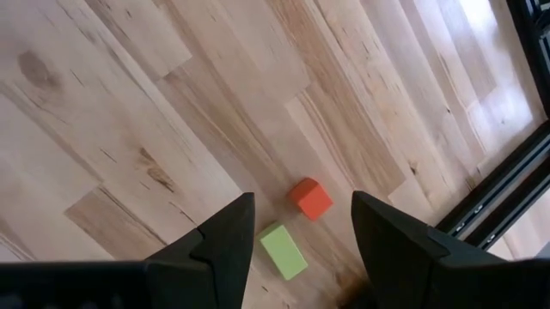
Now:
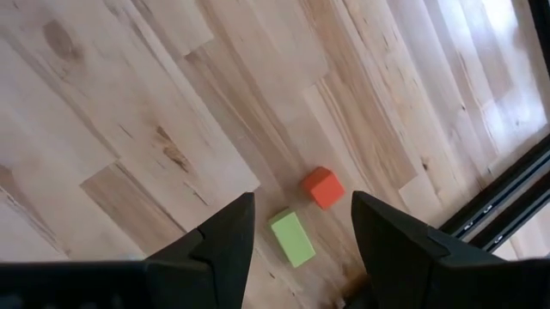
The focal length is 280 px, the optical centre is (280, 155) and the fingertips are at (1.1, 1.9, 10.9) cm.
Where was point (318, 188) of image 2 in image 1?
[306, 200]
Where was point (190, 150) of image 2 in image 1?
[174, 170]
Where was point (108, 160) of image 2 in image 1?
[92, 185]
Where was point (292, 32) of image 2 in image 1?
[271, 46]
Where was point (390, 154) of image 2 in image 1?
[377, 161]
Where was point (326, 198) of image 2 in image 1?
[314, 209]
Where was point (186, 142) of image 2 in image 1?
[169, 163]
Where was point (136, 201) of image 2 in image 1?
[121, 223]
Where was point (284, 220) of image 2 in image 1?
[273, 233]
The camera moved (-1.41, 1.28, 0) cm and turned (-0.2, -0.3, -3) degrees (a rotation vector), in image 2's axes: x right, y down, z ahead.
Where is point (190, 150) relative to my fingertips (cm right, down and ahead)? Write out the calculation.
Match in image 1: (174, 170)
Lens distortion: small
Corrected for the turn = (174, 170) rotated by (0.2, 0.3, 3) degrees = (175, 163)
Shift in x = 175 − 190 = -15 px
Pixels from centre = 175 − 280 = -105 px
Depth = (focal length × move right − pixels from centre × move ahead) ÷ shift = (280 × (-1.41) − (-105) × 0) ÷ (-15) = (-394.8 − 0) ÷ (-15) = -394.8 ÷ (-15) = 26.3 cm
Right of the camera = (x − centre x) × depth ÷ focal length = (190 − 280) × 26.3 ÷ 280 = -8.5 cm
Down from the camera = (y − centre y) × depth ÷ focal length = (150 − 155) × 26.3 ÷ 280 = -0.5 cm
From the fingertips = (right, down, depth) − fingertips = (-8.5, -0.5, 26.3) − (1.1, 1.9, 10.9) = (-9.6, -2.4, 15.4) cm
Between the fingers? no
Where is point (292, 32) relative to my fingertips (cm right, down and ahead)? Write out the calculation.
Match in image 1: (271, 46)
Lens distortion: small
Corrected for the turn = (271, 46) rotated by (0.2, 0.3, 3) degrees = (278, 45)
Shift in x = 278 − 292 = -14 px
Pixels from centre = 278 − 280 = -2 px
Depth = (focal length × move right − pixels from centre × move ahead) ÷ shift = (280 × (-1.41) − (-2) × 0) ÷ (-14) = (-394.8 − 0) ÷ (-14) = -394.8 ÷ (-14) = 28.2 cm
Right of the camera = (x − centre x) × depth ÷ focal length = (292 − 280) × 28.2 ÷ 280 = 1.2 cm
Down from the camera = (y − centre y) × depth ÷ focal length = (32 − 155) × 28.2 ÷ 280 = -12.4 cm
From the fingertips = (right, down, depth) − fingertips = (1.2, -12.4, 28.2) − (1.1, 1.9, 10.9) = (0.1, -14.3, 17.3) cm
Between the fingers? no
